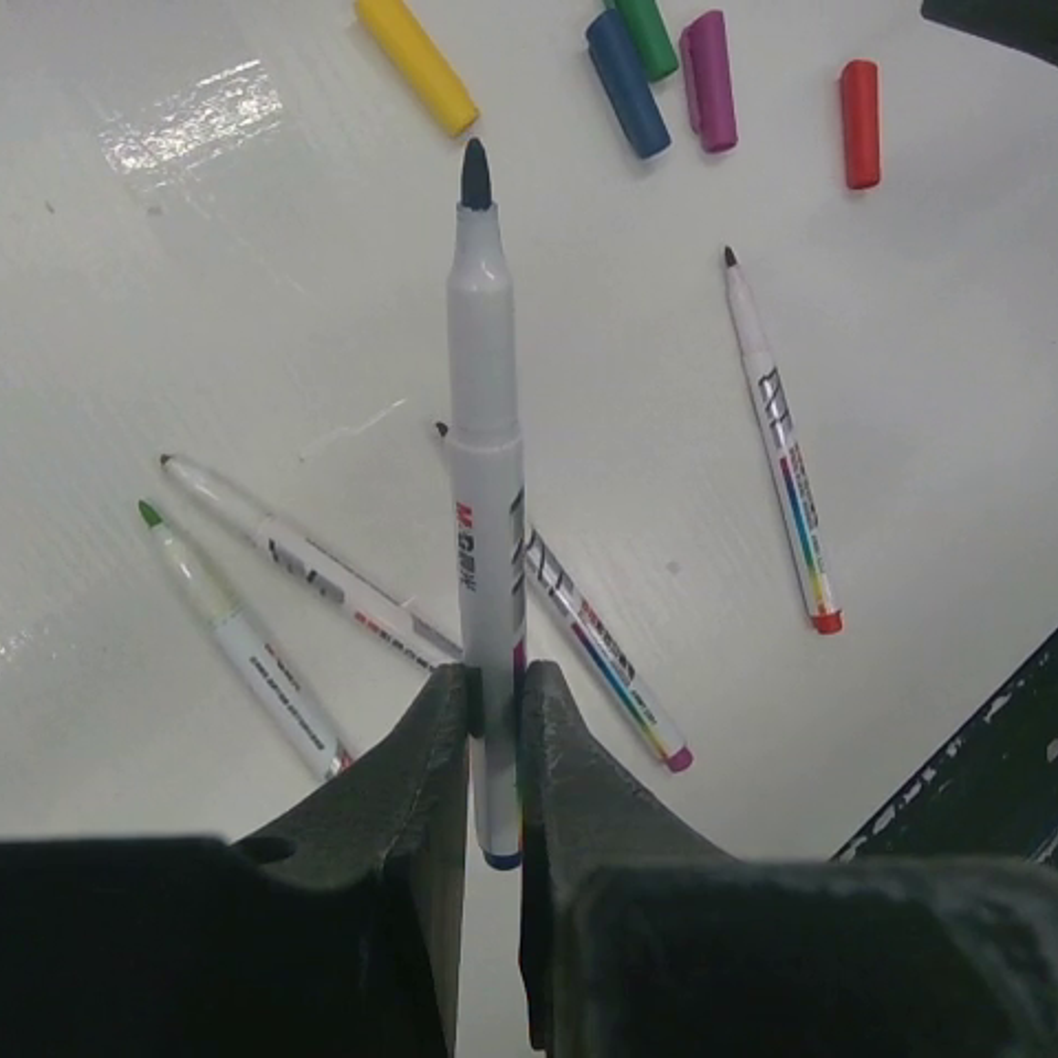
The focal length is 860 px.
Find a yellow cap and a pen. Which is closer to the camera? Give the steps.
Yellow cap: at (439, 78), depth ~ 23.6 cm
Pen: at (772, 413), depth ~ 28.6 cm
Comparison: 23.6 < 28.6
Closer to the camera: yellow cap
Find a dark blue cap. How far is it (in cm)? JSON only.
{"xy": [611, 45], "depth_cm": 25.5}
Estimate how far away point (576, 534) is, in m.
0.264
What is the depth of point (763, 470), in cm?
29.2
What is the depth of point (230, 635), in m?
0.218
